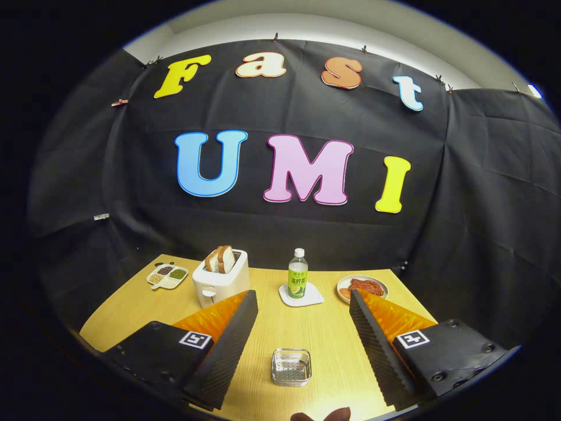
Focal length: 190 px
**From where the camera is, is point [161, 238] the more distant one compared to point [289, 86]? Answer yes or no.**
yes

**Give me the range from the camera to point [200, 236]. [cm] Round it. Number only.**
87

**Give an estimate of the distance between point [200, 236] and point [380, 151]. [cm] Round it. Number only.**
97

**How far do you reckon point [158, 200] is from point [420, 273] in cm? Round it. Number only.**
149

